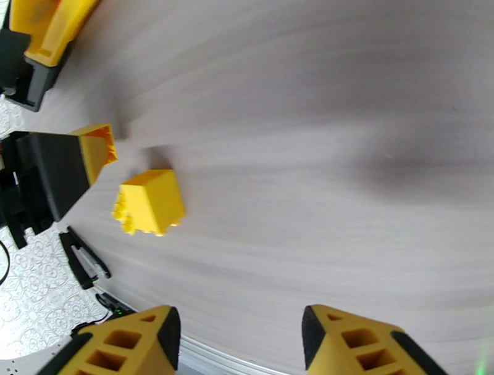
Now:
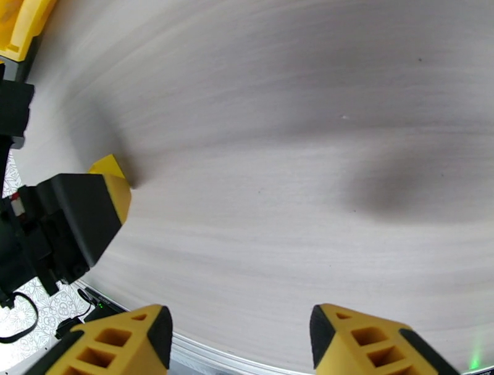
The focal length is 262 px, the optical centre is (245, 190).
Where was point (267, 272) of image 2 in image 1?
[304, 288]
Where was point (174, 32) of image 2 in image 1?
[231, 60]
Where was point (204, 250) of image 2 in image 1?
[244, 267]
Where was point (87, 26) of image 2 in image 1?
[130, 39]
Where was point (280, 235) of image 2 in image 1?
[321, 256]
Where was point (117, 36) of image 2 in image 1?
[166, 54]
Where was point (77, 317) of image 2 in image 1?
[93, 322]
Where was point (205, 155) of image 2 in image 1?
[256, 180]
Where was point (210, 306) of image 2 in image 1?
[241, 318]
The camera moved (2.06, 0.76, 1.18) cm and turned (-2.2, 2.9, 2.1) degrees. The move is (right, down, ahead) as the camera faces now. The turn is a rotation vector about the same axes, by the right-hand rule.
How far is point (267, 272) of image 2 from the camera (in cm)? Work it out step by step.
Match in image 1: (304, 288)
Lens distortion: too large to triangulate
Depth by eye: about 16.4 cm
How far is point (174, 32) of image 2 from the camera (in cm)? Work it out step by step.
Match in image 1: (231, 60)
Lens distortion: too large to triangulate
Depth by eye: about 11.4 cm
